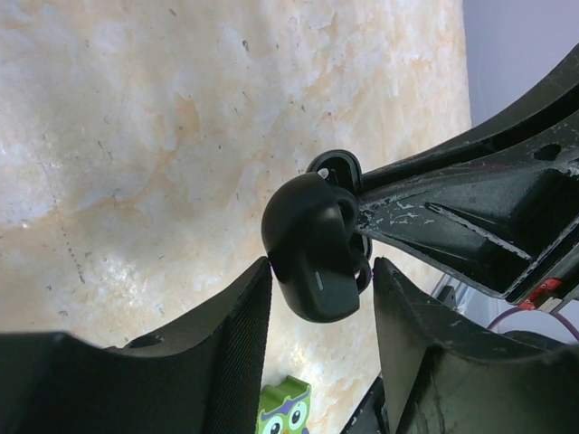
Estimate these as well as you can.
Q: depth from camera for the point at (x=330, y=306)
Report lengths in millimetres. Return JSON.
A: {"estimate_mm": 149}
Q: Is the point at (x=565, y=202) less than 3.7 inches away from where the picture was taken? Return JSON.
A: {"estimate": false}
